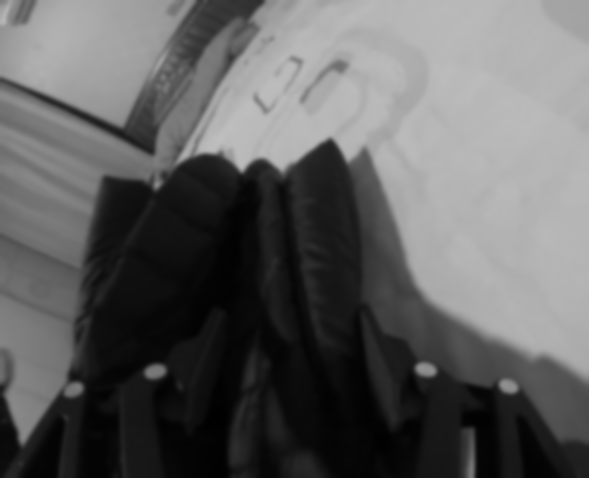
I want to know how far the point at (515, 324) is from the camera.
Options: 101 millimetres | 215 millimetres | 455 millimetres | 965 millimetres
101 millimetres
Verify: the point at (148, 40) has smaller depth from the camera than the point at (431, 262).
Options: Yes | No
No
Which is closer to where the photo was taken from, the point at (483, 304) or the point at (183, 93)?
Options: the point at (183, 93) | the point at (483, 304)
the point at (483, 304)
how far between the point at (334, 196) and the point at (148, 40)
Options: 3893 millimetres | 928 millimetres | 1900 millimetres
1900 millimetres
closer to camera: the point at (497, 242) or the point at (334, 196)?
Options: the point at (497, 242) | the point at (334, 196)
the point at (497, 242)
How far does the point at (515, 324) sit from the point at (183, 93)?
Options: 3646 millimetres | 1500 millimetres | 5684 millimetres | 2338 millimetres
1500 millimetres
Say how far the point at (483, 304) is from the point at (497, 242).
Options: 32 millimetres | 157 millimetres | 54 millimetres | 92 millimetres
32 millimetres
